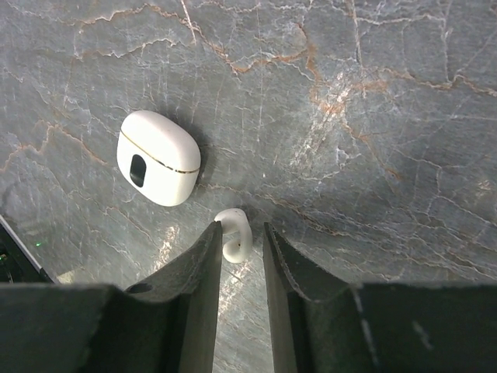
### What width must the gripper clear to close on the white charging case @ 158,153?
around 0.050 metres

### What distance is the white earbud @ 237,249 from the camera at?
around 0.161 metres

### Between the white earbud @ 237,249 and the white charging case @ 158,153, what's the distance?
around 0.064 metres

